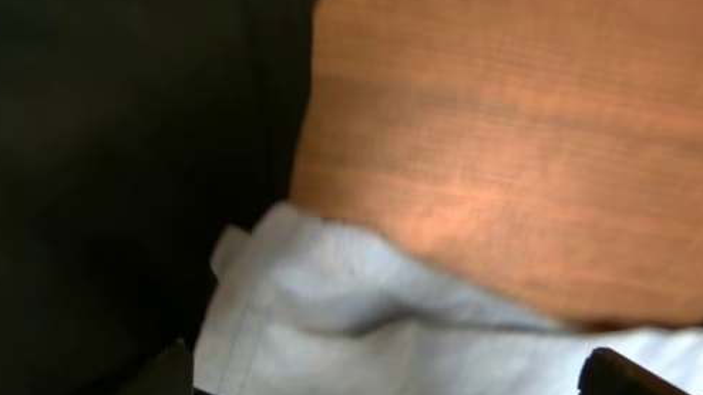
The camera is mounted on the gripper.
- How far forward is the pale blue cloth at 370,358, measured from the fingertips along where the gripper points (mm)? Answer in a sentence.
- The gripper's remaining advance to be level with the pale blue cloth at 370,358 is 39mm.
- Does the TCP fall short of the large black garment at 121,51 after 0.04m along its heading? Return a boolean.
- true
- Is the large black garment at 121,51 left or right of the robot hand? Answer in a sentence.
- With the gripper as reference, the large black garment at 121,51 sits to the left.
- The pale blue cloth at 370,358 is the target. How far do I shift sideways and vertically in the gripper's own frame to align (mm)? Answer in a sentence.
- The alignment correction needed for the pale blue cloth at 370,358 in gripper coordinates is 5mm to the left and 37mm down.
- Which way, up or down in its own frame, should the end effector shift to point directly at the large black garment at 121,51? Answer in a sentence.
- In the end effector's frame, pointing straight at the large black garment at 121,51 requires the gripper to move up.
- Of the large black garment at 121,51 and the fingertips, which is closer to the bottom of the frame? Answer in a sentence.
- The fingertips are nearer the bottom of the frame than the large black garment at 121,51.
